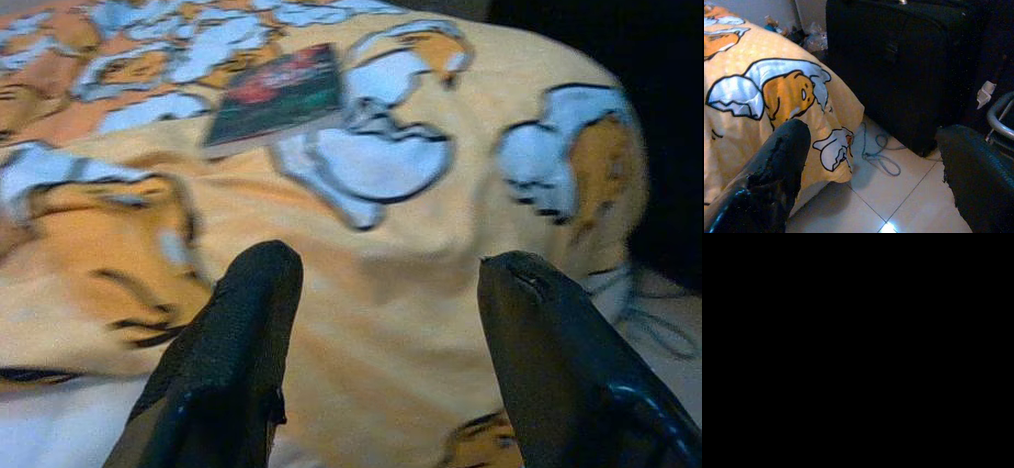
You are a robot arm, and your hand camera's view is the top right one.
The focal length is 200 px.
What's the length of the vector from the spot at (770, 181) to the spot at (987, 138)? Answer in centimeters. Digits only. 57.7
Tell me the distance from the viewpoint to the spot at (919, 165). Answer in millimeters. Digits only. 854
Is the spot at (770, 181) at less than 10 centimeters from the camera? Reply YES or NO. YES
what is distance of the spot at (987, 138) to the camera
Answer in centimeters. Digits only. 50.8
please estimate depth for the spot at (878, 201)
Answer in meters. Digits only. 0.761
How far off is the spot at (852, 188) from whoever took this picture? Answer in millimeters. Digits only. 805
